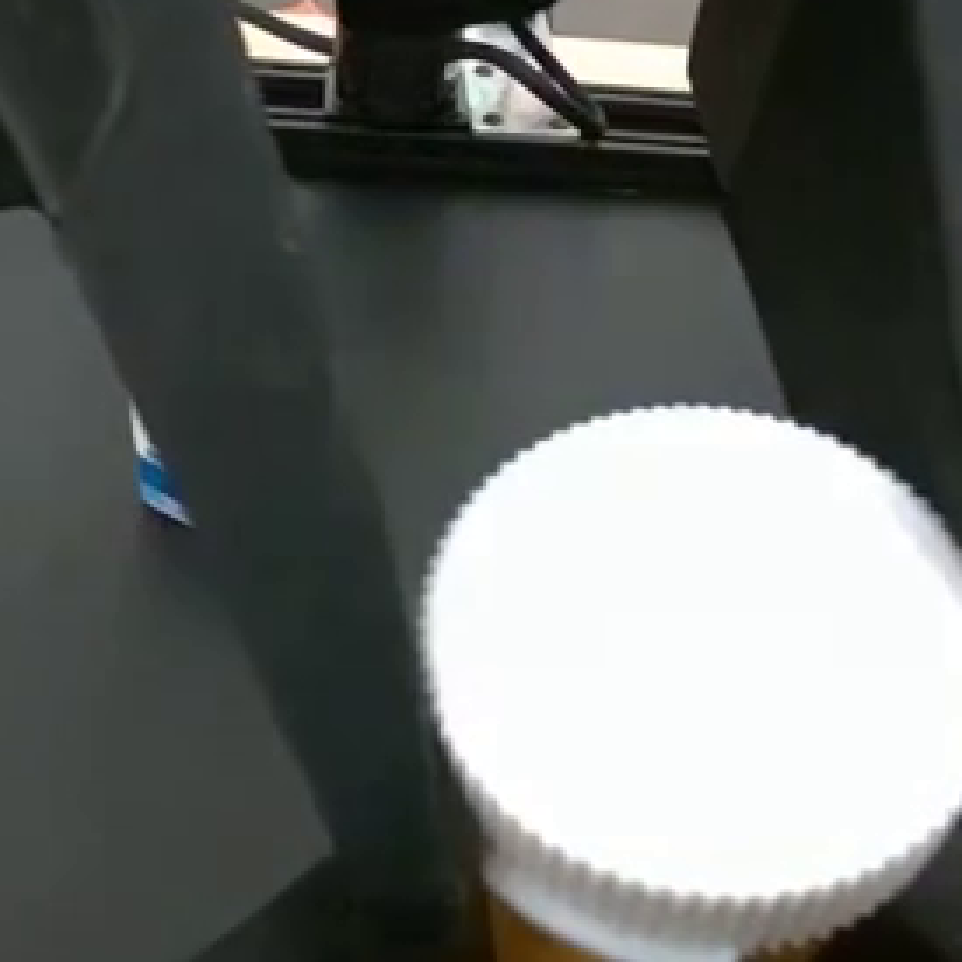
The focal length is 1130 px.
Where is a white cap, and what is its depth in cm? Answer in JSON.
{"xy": [715, 690], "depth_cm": 5.1}
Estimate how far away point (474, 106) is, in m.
0.512
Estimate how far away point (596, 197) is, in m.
0.512
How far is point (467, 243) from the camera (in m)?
0.470
